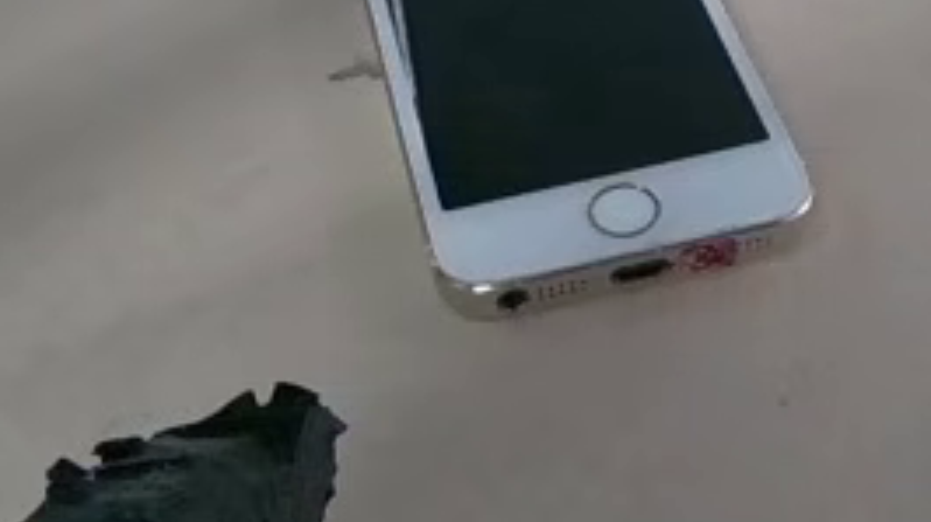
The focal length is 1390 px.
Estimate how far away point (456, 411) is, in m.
0.19
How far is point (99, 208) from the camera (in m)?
0.22
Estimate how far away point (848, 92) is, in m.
0.22
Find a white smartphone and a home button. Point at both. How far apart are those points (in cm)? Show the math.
White smartphone: pixel (586, 120), depth ≈ 21.6 cm
Home button: pixel (617, 208), depth ≈ 20.5 cm
Offset across the image ≈ 1.6 cm
Depth offset = 21.6 − 20.5 = 1.1 cm
Straight-line distance = √(offset across the image² + depth offset²) = √(1.6² + 1.1²) = 1.9 cm
